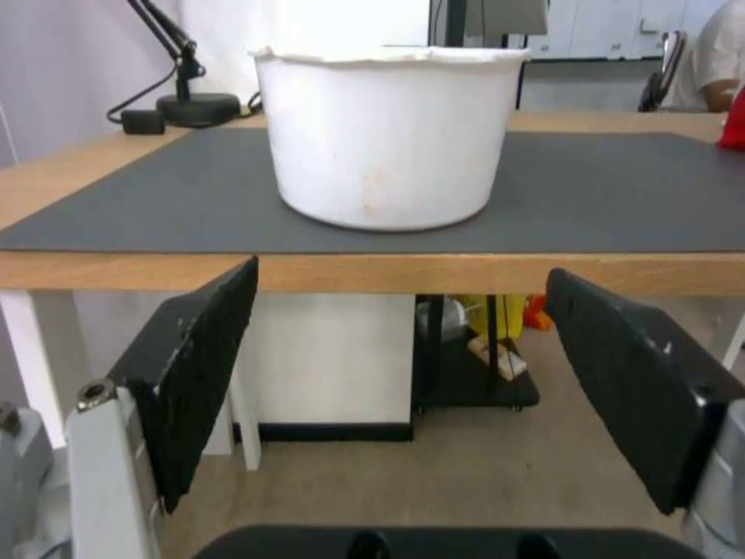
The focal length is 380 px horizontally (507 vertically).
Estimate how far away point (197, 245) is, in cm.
27.7
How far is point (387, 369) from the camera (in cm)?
113.5
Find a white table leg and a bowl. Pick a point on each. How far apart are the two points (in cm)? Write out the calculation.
White table leg: at (23, 350), depth ~ 35.3 cm
Bowl: at (388, 140), depth ~ 25.7 cm
Offset across the image ~ 36.3 cm
Depth offset = 35.3 - 25.7 = 9.6 cm
Distance = sqrt(offset across the image**2 + depth offset**2) = sqrt(36.3**2 + 9.6**2) = 37.5 cm
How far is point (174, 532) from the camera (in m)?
0.99
